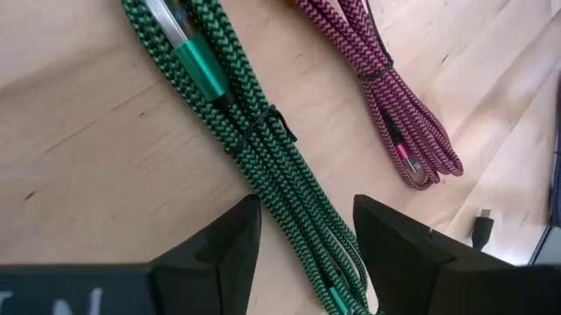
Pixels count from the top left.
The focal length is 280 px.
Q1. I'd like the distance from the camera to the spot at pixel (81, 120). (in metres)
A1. Roughly 0.074 m.

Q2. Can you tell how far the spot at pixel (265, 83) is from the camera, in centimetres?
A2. Roughly 10.0 cm.

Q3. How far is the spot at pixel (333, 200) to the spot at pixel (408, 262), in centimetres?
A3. Roughly 5.5 cm.

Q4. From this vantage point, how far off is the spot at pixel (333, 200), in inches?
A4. Roughly 4.8 in.

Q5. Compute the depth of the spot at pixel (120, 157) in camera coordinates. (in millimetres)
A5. Roughly 79 mm.

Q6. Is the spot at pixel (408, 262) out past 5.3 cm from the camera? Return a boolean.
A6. True

